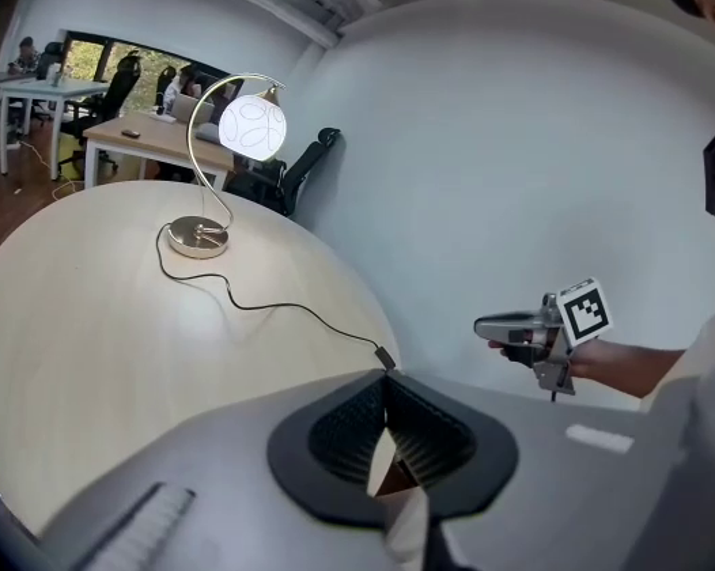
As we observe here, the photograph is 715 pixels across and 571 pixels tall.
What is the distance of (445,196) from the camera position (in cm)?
82.7

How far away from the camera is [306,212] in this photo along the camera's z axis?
1712 millimetres

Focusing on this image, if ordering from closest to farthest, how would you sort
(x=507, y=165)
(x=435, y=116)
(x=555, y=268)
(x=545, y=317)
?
(x=545, y=317) → (x=555, y=268) → (x=507, y=165) → (x=435, y=116)

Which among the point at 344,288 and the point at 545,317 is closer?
the point at 545,317

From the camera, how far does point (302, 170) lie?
1464 mm

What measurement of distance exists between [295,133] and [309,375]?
2.73m

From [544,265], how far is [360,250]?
3.007ft

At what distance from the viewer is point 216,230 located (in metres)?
0.47

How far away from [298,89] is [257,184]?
8.215ft

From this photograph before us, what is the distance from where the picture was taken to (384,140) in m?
1.10

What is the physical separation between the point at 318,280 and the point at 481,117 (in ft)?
3.34

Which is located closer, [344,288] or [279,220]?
[344,288]

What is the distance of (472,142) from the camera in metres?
0.72

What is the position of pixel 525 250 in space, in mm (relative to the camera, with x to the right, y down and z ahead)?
(601, -120, 594)

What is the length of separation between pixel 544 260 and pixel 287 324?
0.82 meters

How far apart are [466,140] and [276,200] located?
4.454ft

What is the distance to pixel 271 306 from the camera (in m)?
0.44

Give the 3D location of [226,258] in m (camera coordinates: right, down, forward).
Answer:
(-0.323, -0.062, 0.464)

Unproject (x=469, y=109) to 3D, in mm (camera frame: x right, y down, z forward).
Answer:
(527, -855, 708)

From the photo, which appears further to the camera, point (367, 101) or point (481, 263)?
point (367, 101)

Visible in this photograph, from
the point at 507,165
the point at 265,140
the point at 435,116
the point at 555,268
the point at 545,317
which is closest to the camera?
the point at 545,317

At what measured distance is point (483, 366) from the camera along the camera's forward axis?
692mm

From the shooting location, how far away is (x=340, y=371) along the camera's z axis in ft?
1.34
